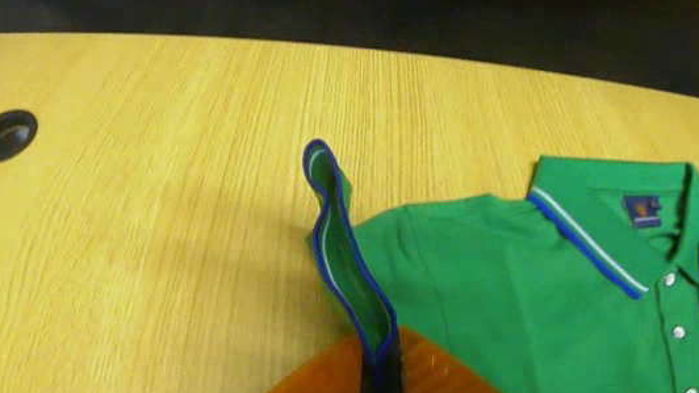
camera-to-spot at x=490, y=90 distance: 0.295 metres
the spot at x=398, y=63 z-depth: 0.298 metres
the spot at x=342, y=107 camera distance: 0.265 metres
